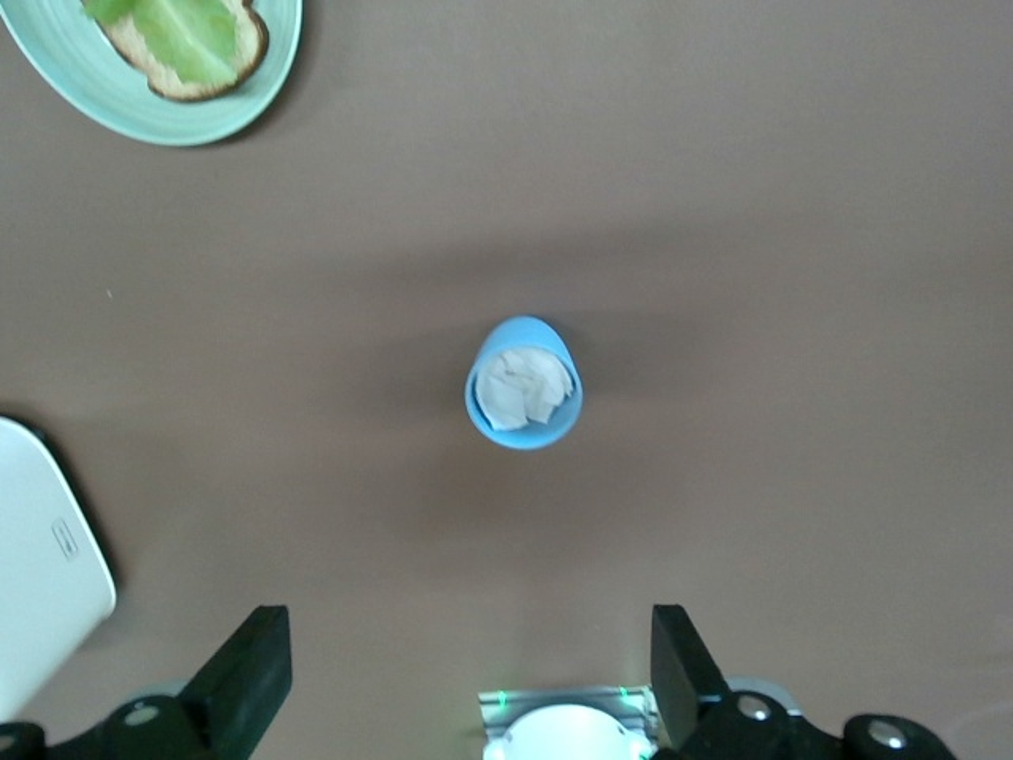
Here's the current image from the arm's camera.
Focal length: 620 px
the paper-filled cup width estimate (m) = 0.09
